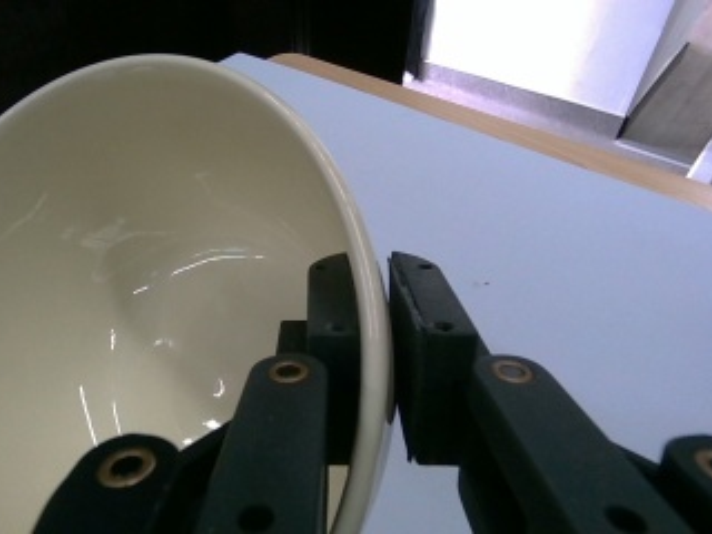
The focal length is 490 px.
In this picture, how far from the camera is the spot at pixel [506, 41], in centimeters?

That's 168.8 cm.

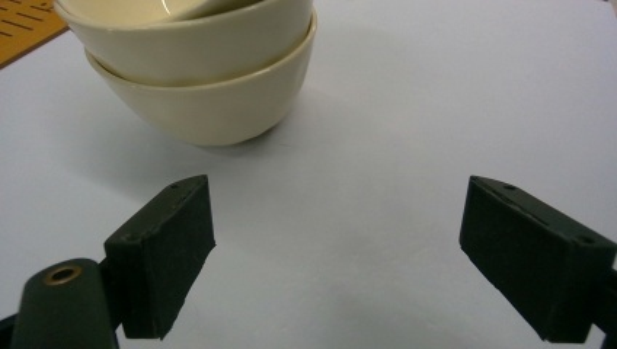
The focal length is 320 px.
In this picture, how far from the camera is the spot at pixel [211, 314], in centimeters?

That's 15.0 cm.

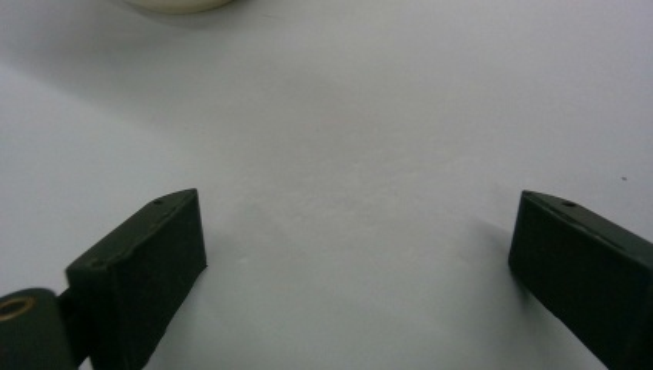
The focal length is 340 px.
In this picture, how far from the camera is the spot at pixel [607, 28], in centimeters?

That's 15.4 cm.

